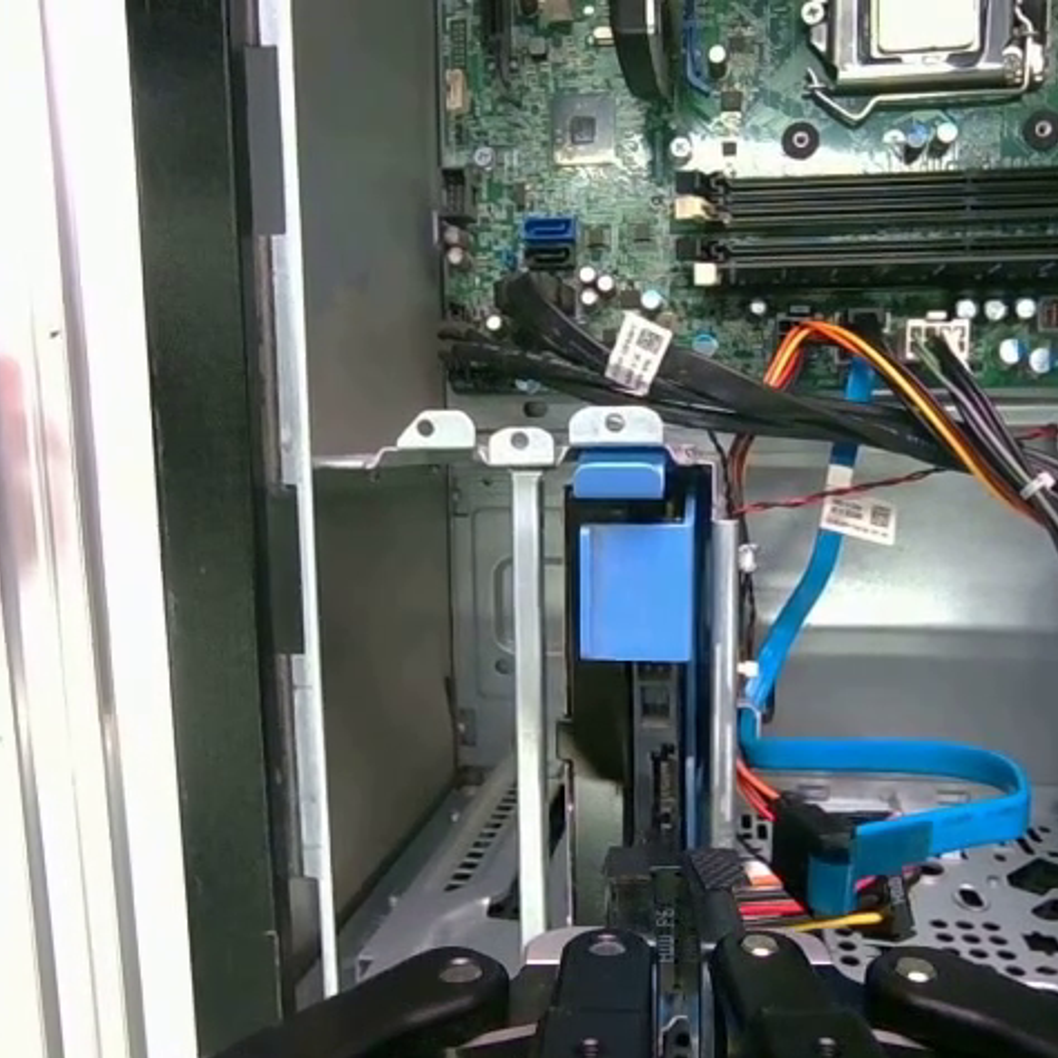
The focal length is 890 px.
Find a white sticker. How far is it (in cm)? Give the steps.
Location: (643, 344)
Endpoints: (623, 387), (651, 322)
Apparent size = √((651 - 623)² + (387 - 322)²) = 71 px
Physical size ≈ 1.9 cm
Distance from the camera = focal length · physical size / apparent size = 890 · 1.9 / 71 = 23.8 cm
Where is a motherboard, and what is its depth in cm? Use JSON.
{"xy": [976, 172], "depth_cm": 27.6}
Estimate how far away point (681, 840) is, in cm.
17.9
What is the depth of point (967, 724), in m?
0.320
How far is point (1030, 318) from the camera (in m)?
0.279
